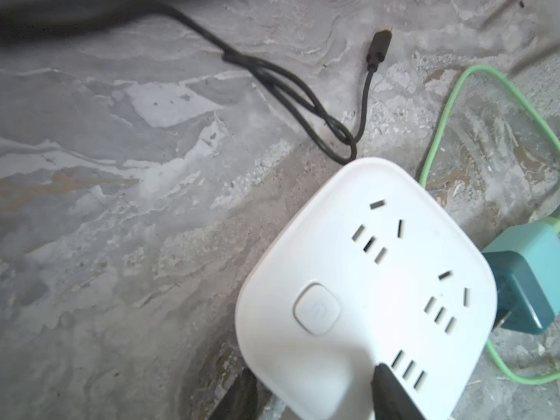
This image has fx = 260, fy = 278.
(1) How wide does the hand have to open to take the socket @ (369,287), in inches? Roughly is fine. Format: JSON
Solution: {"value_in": 4}
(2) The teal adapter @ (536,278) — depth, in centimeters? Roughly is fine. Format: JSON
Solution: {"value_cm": 13}
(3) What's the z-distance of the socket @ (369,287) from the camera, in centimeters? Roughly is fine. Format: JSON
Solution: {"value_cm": 10}
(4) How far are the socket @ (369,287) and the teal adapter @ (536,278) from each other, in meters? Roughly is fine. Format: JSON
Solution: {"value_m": 0.10}
